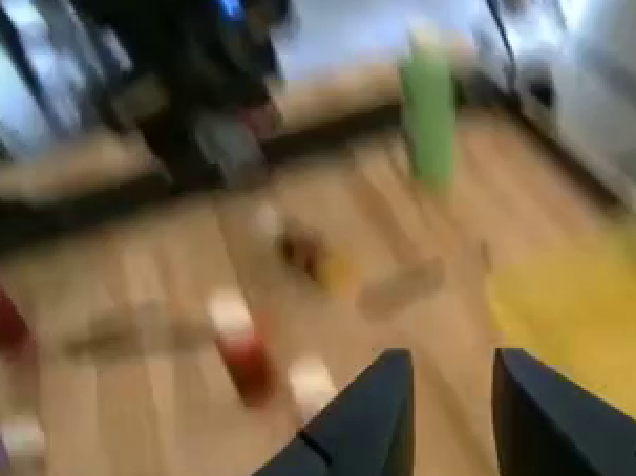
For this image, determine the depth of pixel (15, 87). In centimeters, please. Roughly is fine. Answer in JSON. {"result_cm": 276}
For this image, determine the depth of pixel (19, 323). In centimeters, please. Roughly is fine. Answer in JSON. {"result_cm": 63}
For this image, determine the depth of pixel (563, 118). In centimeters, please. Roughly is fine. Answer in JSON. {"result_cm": 219}
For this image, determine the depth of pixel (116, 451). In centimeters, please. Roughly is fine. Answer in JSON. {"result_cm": 54}
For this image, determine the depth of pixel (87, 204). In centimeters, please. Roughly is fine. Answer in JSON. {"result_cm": 75}
